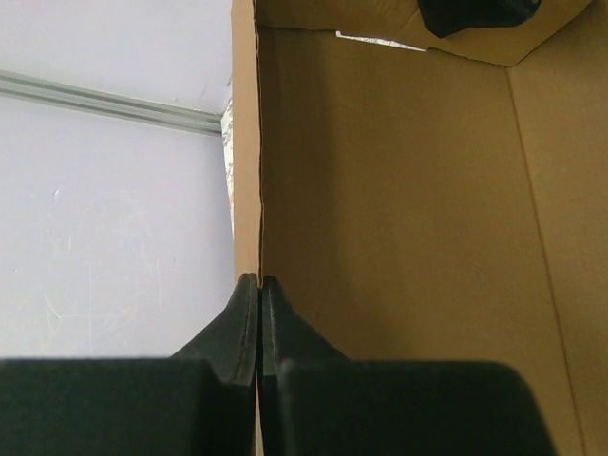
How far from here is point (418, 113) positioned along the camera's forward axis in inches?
9.50

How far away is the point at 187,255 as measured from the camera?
0.68 metres

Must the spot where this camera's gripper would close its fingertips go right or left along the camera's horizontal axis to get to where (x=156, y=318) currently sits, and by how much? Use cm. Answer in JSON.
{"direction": "left", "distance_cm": 21.1}

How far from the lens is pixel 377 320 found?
20.4 centimetres

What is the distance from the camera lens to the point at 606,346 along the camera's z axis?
8.34 inches

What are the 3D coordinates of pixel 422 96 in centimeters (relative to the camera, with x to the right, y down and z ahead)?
(6.8, -7.7, 24.5)

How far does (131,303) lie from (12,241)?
7.48 inches

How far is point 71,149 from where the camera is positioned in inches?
26.08

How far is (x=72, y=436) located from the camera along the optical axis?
0.095ft

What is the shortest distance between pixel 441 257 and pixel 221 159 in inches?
25.86

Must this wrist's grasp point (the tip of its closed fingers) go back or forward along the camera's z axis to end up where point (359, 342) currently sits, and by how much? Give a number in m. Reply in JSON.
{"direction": "forward", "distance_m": 0.051}

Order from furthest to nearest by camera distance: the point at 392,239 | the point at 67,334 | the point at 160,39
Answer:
the point at 160,39 > the point at 67,334 > the point at 392,239

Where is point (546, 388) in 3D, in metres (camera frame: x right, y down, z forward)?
(0.127, 0.084, 0.222)

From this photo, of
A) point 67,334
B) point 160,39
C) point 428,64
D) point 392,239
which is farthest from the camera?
point 160,39

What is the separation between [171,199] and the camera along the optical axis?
0.71m

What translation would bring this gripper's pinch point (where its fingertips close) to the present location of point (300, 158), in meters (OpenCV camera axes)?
(0.012, -0.057, 0.065)

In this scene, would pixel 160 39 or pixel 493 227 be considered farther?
pixel 160 39

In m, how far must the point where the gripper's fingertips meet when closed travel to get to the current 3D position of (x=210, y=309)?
0.54

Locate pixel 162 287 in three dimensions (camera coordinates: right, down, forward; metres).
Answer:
(-0.225, 0.094, 0.632)

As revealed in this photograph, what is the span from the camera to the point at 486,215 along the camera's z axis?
0.778 feet

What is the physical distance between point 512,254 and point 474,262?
0.084 ft

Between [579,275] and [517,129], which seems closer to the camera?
[579,275]

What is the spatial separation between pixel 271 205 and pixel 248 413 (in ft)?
0.51

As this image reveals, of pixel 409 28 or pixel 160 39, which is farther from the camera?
pixel 160 39

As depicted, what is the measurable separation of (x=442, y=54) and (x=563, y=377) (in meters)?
0.20

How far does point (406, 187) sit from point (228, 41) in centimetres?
57.4

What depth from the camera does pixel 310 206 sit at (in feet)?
0.69
